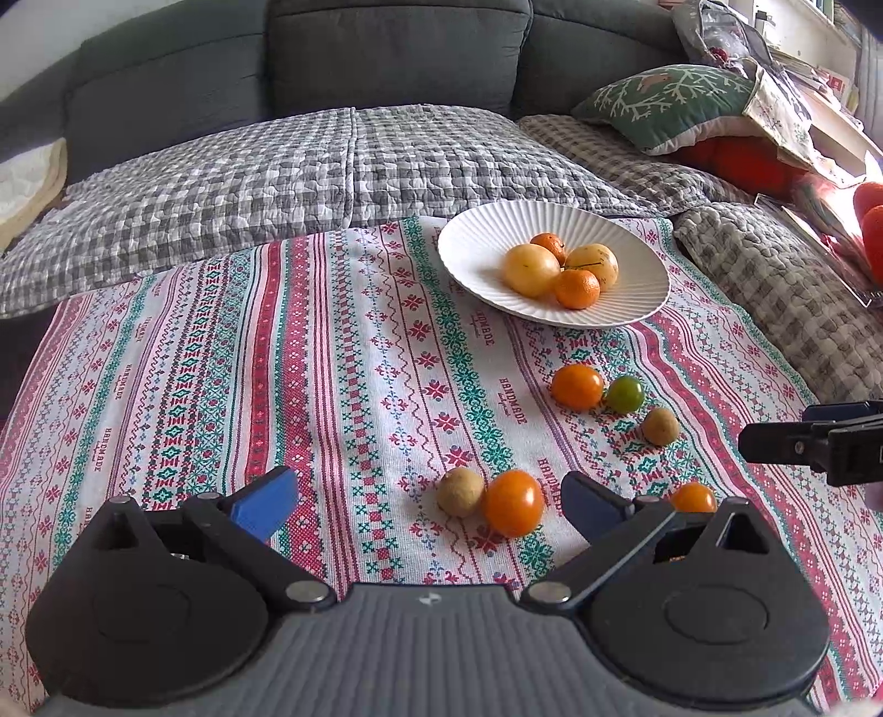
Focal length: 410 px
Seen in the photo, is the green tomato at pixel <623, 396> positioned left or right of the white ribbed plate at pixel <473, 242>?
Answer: Right.
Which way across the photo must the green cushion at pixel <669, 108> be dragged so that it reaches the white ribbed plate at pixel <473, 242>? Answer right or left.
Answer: Left.
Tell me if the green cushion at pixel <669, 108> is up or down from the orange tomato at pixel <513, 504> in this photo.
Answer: Up.
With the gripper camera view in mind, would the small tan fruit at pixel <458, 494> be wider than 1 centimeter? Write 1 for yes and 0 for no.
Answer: 1
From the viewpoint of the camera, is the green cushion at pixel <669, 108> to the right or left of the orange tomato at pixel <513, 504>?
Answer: Right.
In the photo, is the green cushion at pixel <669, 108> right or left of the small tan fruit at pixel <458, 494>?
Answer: Right.
